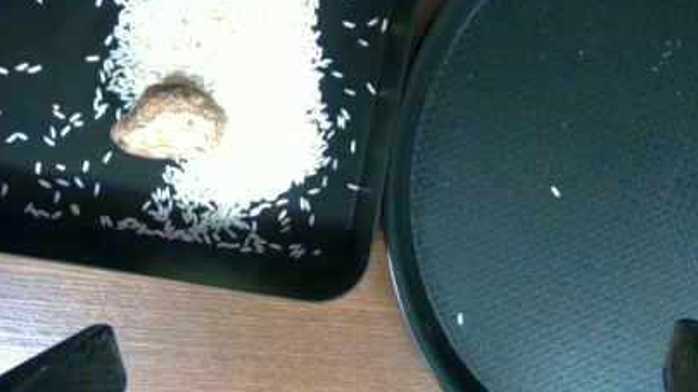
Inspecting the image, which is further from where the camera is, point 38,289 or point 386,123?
point 38,289

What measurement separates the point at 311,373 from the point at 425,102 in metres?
0.164

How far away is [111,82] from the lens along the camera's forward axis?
30.1cm

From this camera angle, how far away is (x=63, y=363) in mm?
85

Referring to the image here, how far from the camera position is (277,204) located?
1.017 feet

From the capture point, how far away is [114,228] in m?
0.311

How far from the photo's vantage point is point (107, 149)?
0.305 m

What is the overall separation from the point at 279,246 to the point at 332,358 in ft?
0.234

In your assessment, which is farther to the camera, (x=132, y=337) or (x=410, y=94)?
(x=132, y=337)

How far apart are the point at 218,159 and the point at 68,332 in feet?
0.410

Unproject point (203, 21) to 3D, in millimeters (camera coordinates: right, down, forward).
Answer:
(-76, -92, 296)

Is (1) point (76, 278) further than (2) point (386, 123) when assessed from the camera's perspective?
Yes

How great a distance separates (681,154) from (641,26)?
0.256 ft

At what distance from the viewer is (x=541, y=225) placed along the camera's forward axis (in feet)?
1.031

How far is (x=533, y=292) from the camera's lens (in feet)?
1.049

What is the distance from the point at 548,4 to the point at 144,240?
10.04 inches

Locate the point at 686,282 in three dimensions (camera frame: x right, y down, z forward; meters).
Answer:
(0.201, 0.052, 0.319)

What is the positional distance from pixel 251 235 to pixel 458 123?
0.129m

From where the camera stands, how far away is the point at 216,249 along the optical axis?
31.2 centimetres

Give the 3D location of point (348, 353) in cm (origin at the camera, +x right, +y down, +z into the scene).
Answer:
(0.0, 8.8, 32.4)

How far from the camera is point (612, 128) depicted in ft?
1.006
